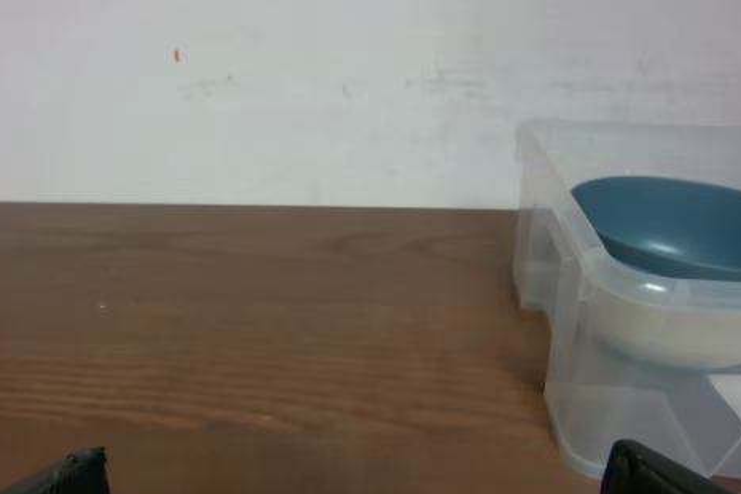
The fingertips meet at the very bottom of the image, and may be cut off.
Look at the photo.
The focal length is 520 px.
(1) The dark blue bowl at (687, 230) - right of the hand or not?
A: Yes
B: No
Solution: A
(2) How far in the gripper's pointing direction does the dark blue bowl lie beyond the fingertips?
A: 332 mm
B: 174 mm
Solution: A
